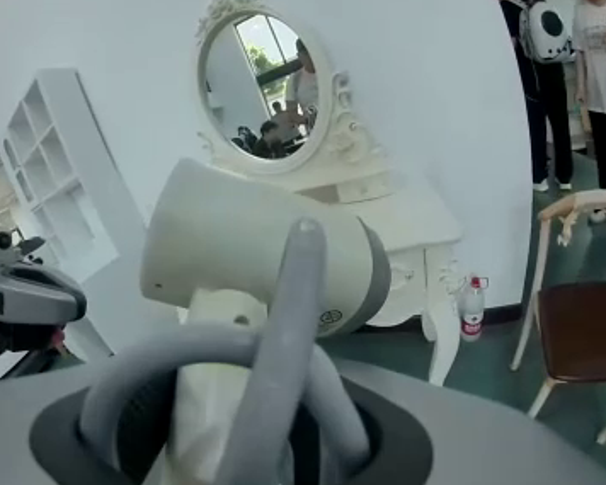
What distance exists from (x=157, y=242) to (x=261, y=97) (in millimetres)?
1006

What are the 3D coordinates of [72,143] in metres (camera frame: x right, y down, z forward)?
(-1.212, -0.544, 0.964)

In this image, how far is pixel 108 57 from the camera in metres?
0.89

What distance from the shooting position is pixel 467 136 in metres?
0.83

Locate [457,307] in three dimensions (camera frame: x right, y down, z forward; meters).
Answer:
(0.412, 0.169, 0.663)

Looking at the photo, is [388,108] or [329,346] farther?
[329,346]

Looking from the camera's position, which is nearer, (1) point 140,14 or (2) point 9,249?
(2) point 9,249

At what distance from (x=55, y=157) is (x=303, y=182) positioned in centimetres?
150.8

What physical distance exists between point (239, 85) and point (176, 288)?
3.447 ft

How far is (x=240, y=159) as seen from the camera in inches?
39.71

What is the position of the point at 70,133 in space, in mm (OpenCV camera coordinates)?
(-1226, -605, 953)

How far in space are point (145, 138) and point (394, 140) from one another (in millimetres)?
1158

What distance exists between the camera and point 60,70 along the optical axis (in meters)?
0.86

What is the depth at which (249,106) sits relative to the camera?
94.1 cm

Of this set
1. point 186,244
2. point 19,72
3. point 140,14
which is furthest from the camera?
point 19,72

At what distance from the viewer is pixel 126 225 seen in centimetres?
128.0

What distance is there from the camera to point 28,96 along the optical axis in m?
0.82

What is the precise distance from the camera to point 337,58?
2.595 ft

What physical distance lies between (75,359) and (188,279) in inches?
102.83

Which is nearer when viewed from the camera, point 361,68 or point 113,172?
point 361,68

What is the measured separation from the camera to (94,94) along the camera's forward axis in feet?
3.33

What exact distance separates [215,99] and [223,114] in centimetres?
7.6

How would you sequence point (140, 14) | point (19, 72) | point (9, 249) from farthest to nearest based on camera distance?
point (19, 72), point (140, 14), point (9, 249)
